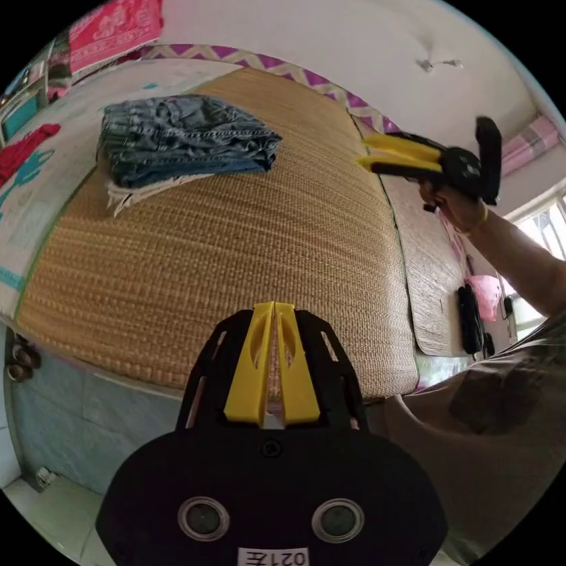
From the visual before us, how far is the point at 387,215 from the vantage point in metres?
0.85

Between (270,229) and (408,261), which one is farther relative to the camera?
(408,261)

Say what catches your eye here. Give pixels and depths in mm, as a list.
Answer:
- woven straw mat [234, 242]: 458 mm
- pale folded garment [133, 194]: 364 mm

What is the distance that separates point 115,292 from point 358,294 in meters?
0.64

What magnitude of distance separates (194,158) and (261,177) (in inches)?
9.04

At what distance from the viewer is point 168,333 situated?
12.69 inches

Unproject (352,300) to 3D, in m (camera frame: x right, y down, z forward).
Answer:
(0.210, 0.051, 0.547)

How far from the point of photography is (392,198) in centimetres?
100.5

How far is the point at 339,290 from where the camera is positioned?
53.7 centimetres

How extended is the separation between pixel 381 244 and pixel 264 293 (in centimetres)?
56.8

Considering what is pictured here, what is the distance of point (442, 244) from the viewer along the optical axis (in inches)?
50.72

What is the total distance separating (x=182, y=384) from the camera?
0.940ft

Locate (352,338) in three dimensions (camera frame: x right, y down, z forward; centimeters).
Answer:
(19.6, 15.1, 50.0)

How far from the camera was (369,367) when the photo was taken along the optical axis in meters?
0.48

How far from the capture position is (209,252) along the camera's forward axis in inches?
16.66

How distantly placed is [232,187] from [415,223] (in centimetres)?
118.4

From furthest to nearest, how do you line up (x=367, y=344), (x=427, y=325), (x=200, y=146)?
(x=427, y=325) → (x=367, y=344) → (x=200, y=146)
